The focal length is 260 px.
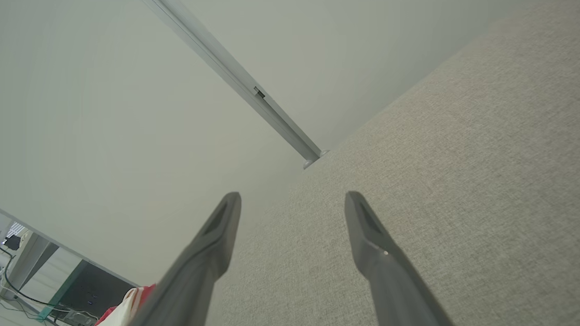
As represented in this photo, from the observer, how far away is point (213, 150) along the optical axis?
0.773 metres

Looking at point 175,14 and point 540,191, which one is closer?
point 540,191

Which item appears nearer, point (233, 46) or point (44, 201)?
point (233, 46)

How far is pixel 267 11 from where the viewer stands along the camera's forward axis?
1.929ft

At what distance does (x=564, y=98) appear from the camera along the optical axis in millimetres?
192

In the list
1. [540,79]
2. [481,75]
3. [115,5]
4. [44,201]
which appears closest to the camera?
[540,79]

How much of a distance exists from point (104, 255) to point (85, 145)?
1.655 ft

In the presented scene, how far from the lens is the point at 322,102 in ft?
2.230

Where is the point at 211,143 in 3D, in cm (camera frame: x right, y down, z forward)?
(-23.2, -5.9, 75.9)

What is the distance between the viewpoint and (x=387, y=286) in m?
0.070

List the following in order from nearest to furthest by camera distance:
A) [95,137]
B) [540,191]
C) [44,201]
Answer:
[540,191] → [95,137] → [44,201]

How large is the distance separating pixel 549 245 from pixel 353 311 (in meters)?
0.129

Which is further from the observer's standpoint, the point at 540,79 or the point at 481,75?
the point at 481,75

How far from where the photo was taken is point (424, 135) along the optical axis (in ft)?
0.910

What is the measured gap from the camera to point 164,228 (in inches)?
36.48

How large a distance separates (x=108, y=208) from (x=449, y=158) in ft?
3.406

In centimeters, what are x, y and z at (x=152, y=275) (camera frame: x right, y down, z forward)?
(-58.3, 48.0, 105.4)

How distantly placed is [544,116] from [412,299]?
0.222 meters

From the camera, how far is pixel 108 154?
785 mm

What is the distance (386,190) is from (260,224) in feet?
0.726

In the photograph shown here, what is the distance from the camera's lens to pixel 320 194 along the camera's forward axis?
34.1 cm

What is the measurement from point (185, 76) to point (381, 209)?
2.038 feet

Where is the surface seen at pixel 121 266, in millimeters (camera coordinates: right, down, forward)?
(-705, 433, 1036)
